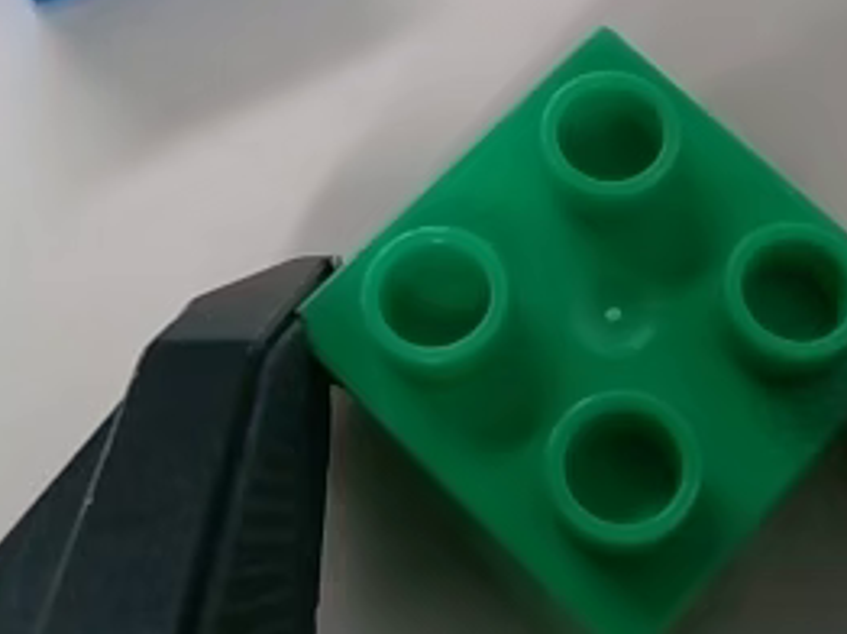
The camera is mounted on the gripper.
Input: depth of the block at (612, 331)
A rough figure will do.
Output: 8 cm.
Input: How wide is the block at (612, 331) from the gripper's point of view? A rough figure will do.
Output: 3 cm.
